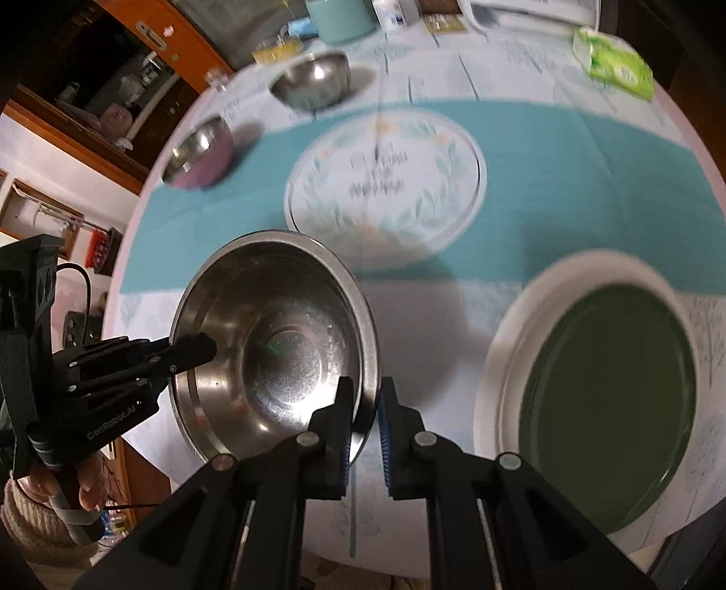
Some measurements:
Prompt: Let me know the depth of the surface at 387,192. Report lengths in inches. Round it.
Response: 9in

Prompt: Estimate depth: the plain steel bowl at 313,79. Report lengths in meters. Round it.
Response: 0.27m

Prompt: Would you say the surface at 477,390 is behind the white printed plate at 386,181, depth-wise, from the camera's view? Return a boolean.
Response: false

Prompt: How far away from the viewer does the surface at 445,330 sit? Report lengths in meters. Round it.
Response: 0.19m

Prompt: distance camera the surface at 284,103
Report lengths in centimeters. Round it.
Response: 27cm

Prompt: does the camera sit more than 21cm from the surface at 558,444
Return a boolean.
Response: false

